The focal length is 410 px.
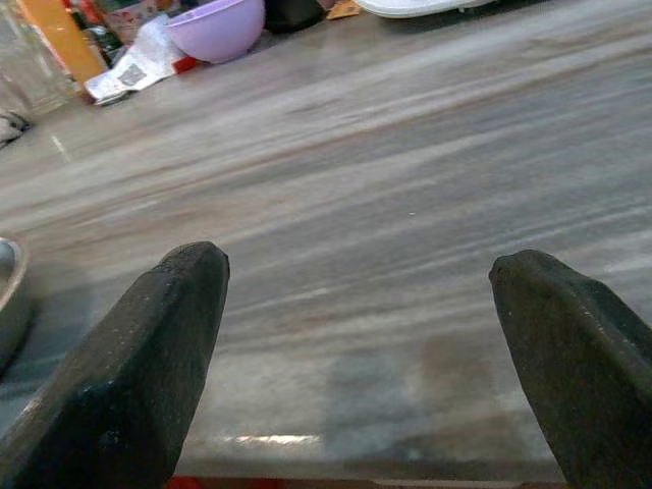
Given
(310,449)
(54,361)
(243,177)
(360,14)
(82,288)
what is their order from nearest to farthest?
1. (310,449)
2. (54,361)
3. (82,288)
4. (243,177)
5. (360,14)

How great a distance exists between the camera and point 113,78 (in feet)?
1.93

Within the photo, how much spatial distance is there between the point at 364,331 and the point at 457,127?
0.451 ft

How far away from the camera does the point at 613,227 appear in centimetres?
13.6

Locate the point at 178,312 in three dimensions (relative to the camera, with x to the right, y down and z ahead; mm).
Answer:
(-25, 13, 72)

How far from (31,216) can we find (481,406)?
333mm

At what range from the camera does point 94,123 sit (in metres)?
0.49

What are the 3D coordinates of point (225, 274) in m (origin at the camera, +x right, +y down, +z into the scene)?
(-0.024, 0.008, 0.100)

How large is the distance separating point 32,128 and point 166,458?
0.67 meters

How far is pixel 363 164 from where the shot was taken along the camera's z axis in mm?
218

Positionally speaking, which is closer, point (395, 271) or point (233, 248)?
point (395, 271)

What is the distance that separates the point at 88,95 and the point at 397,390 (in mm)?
659

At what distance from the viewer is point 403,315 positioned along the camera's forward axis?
13.3cm

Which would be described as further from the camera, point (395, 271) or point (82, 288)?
point (82, 288)

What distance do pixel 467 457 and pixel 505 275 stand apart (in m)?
0.04

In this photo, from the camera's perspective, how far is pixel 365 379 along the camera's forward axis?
119mm

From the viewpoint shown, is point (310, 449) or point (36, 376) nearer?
point (310, 449)

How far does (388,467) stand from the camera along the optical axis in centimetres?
10.3

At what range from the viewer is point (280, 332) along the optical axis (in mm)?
143

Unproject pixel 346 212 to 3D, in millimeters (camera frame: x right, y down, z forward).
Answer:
(10, -12, 188)

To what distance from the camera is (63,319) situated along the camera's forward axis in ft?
0.61

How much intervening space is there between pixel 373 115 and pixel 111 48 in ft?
1.76

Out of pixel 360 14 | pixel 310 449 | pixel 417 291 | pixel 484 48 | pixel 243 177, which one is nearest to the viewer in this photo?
pixel 310 449
